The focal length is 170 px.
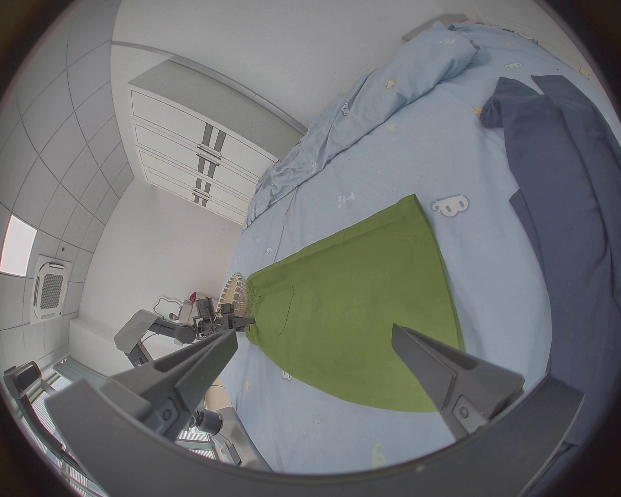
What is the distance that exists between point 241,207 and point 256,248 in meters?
1.501

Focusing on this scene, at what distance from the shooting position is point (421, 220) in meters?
0.199

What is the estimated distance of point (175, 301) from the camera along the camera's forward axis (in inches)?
104.71

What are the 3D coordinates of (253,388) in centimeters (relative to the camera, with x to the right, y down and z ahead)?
(-16.1, 39.7, 38.0)

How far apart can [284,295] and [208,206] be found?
2.378 meters

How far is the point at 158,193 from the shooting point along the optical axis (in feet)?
8.191

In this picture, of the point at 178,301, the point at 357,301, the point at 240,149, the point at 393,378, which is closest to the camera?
the point at 393,378

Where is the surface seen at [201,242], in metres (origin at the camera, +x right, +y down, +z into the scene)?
(-2.053, -0.130, 2.870)

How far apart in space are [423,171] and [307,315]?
1.080 ft

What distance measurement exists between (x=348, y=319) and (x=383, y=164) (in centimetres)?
31.3

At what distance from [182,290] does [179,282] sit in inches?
6.11

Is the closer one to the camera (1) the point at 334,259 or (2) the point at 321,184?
(1) the point at 334,259

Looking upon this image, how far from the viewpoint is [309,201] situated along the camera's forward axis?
0.540 metres

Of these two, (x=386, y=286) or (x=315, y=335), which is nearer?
(x=386, y=286)

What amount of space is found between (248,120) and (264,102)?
304mm

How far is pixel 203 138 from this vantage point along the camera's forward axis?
109.5 cm

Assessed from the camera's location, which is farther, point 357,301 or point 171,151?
point 171,151

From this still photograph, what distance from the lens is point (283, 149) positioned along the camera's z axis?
1283 millimetres

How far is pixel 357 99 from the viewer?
418 mm

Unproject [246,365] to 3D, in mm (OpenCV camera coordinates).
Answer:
(-203, 375, 456)

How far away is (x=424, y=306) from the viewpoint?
16.6 centimetres

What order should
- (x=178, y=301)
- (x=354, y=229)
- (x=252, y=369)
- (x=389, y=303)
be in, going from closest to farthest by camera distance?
(x=389, y=303)
(x=354, y=229)
(x=252, y=369)
(x=178, y=301)

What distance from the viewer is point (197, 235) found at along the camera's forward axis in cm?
282.4
